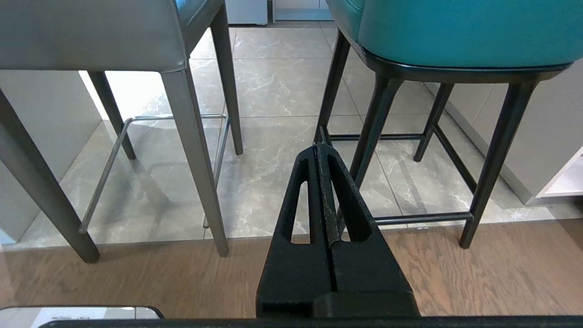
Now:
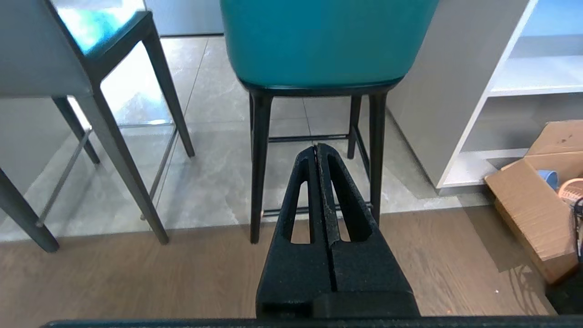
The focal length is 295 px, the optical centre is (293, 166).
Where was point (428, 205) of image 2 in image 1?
[517, 216]
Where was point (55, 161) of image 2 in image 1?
[84, 156]
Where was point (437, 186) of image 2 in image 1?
[537, 194]
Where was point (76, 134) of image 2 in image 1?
[113, 123]
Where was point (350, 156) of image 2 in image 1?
[418, 159]
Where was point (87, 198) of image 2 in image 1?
[126, 199]
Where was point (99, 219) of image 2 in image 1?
[143, 224]
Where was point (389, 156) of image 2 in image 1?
hidden
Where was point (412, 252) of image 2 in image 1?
[513, 271]
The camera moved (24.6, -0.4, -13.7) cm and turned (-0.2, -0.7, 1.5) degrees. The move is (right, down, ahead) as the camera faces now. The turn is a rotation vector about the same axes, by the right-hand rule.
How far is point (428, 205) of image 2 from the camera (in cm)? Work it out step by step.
In image 1: (517, 216)
Lens distortion: small
With the camera's turn undone = (517, 216) rotated by (0.2, 0.7, -1.5) degrees = (524, 209)
Parallax in x = 524 − 428 = 96 px
Pixels from centre = 524 − 293 = 231 px
Depth = (focal length × move right − pixels from centre × move ahead) / parallax = (295 × 24.6 − 231 × (-13.7)) / 96 = (7257 − (-3164.7)) / 96 = 10421.7 / 96 = 108.6 cm
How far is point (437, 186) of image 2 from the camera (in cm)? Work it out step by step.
In image 1: (537, 194)
Lens distortion: small
With the camera's turn undone = (537, 194) rotated by (0.2, 0.7, -1.5) degrees = (544, 187)
Parallax in x = 544 − 437 = 107 px
Pixels from centre = 544 − 293 = 251 px
Depth = (focal length × move right − pixels from centre × move ahead) / parallax = (295 × 24.6 − 251 × (-13.7)) / 107 = (7257 − (-3438.7)) / 107 = 10695.7 / 107 = 100.0 cm
